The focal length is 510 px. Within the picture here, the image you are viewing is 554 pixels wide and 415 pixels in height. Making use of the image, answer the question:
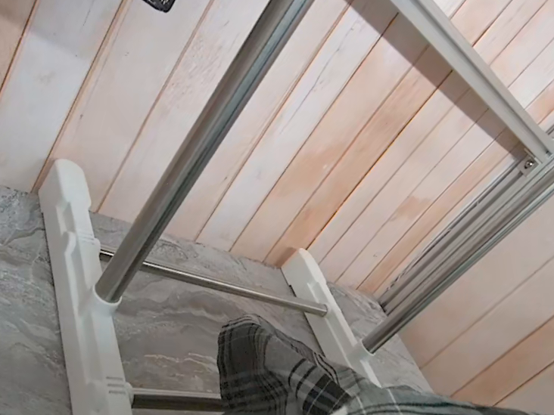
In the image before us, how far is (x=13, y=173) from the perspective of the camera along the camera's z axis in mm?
525

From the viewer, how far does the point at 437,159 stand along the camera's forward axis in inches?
31.88

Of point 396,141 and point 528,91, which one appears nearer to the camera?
point 396,141

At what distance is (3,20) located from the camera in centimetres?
44.9

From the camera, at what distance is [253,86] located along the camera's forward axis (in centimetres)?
33.7

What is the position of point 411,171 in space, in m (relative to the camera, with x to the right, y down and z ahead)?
(0.205, -0.044, 0.800)

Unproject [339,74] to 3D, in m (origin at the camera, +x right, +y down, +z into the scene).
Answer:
(0.073, -0.143, 0.638)

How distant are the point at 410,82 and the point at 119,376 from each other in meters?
0.509

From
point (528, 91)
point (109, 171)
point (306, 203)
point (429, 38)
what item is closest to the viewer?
point (109, 171)

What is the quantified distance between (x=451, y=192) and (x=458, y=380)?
30.2 cm

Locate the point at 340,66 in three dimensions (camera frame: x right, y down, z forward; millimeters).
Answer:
(74, -150, 632)

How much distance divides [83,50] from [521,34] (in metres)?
0.559

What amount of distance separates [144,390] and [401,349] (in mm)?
549

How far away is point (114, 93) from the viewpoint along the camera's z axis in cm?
52.8

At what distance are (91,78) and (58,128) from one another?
0.060m

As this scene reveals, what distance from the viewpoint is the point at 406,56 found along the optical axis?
663 mm

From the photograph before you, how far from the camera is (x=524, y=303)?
0.815 meters

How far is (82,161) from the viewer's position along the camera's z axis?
0.554 meters

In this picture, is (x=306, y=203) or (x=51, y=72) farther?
(x=306, y=203)

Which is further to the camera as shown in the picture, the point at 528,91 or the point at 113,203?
the point at 528,91

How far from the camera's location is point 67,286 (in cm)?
42.5

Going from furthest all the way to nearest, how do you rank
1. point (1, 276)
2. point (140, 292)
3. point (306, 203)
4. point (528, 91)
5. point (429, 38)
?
point (528, 91)
point (306, 203)
point (429, 38)
point (140, 292)
point (1, 276)

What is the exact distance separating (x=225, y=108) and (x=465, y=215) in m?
0.691
